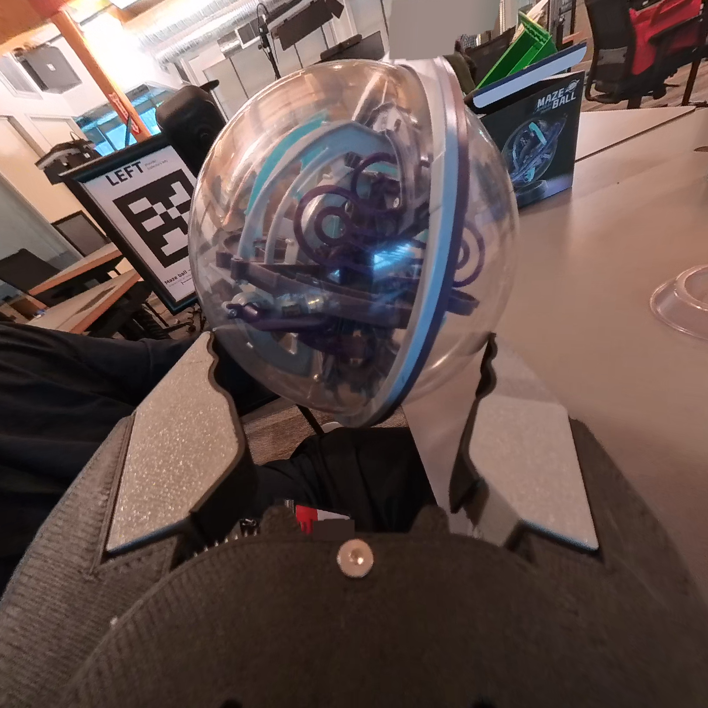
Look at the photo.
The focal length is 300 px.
Going straight from the surface at (510, 146) to the surface at (56, 48) covers 7.2 m.
The offset in depth of the surface at (56, 48) relative to the surface at (288, 348) is 4.2 m.
From the camera's viewpoint, the closer of the surface at (0, 69) and the surface at (655, 72) is the surface at (655, 72).
